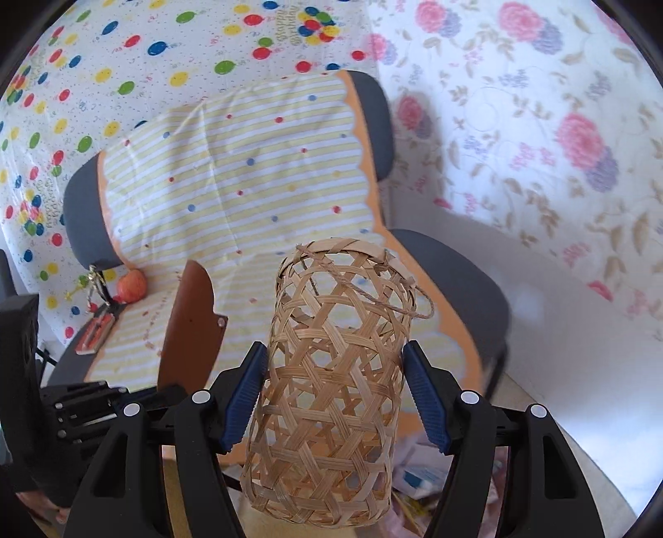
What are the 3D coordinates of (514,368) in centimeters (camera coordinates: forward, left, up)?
(59.3, -54.1, -25.8)

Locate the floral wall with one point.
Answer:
[539,145]

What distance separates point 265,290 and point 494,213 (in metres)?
0.541

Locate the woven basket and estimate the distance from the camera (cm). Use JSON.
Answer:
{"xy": [332, 373], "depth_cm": 10.5}

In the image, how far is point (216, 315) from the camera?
0.193m

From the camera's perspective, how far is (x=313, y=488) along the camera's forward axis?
3.33 inches

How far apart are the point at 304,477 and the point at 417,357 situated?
0.074m

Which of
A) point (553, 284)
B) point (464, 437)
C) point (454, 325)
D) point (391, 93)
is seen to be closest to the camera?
point (464, 437)

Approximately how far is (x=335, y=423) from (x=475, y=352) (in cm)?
20.6

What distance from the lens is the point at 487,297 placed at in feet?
0.939

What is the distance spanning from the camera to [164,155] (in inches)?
13.88

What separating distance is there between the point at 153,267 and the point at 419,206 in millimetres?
768

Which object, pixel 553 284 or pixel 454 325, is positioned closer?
pixel 454 325

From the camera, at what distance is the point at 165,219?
1.318ft

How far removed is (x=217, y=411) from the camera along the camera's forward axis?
7.1 cm

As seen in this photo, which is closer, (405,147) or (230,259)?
(230,259)

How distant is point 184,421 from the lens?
6.1cm

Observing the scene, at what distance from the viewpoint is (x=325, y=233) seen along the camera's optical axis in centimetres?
50.0

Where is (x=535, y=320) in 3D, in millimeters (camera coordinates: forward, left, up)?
(490, -507, -96)
